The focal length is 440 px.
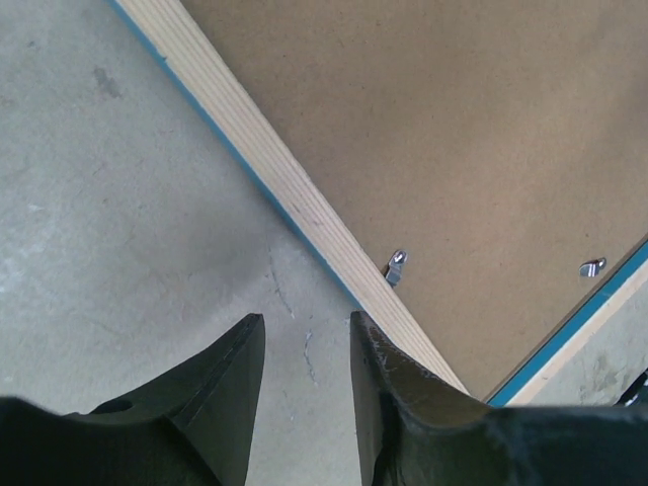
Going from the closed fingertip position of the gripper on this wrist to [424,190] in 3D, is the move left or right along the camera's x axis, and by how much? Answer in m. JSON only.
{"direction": "right", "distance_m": 0.050}

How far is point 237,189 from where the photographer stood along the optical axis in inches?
6.58

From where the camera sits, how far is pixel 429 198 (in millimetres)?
192

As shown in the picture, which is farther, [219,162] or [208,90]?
[219,162]

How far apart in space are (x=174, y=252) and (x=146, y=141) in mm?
41

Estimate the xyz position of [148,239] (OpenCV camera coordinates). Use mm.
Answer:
(-64, -1, 159)

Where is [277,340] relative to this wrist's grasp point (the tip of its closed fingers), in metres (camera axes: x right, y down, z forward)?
(-0.015, 0.017, 0.045)

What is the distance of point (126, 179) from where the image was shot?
0.496 ft

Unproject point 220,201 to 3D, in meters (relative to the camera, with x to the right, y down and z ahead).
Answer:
(-0.039, -0.016, 0.166)

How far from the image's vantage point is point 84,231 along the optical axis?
0.494 ft

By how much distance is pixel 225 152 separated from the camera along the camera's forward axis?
16.1 cm

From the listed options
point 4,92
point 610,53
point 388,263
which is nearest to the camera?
point 4,92

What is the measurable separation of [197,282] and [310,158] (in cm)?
6.5

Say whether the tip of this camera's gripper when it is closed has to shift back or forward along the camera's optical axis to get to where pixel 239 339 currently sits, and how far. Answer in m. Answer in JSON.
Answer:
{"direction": "back", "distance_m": 0.034}

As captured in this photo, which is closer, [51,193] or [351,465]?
[51,193]

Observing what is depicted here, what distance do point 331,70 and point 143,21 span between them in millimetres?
65

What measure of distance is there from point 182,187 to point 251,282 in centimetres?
4.7

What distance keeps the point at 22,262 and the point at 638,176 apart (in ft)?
0.993

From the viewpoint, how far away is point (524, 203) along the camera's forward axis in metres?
0.215

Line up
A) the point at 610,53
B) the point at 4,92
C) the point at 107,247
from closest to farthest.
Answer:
the point at 4,92
the point at 107,247
the point at 610,53

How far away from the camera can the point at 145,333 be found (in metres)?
0.169

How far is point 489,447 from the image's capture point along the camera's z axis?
0.033m

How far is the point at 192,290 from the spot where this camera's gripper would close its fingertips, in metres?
0.052

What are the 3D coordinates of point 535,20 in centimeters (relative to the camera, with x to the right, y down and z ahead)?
(9.5, -10.0, 19.3)

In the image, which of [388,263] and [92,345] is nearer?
[92,345]

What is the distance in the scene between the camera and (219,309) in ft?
0.584

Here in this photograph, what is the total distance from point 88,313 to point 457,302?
0.163 meters
